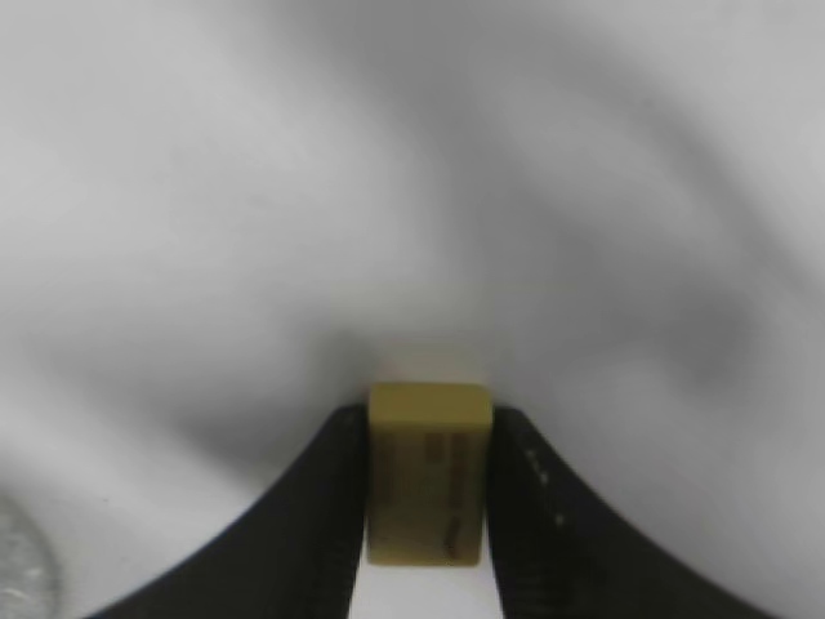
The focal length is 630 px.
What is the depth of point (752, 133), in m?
0.103
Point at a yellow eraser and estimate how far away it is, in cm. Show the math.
Pixel: (428, 428)
Endpoints: (428, 565), (430, 385)
Size in pixels = sqrt((430 - 428)^2 + (565 - 385)^2) = 180 px
True size ≈ 3.3 cm
Depth = focal length * true size / size in pixels = 630 * 3.3 / 180 = 11.6 cm
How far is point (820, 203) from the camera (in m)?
0.107
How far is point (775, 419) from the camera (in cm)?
12.2
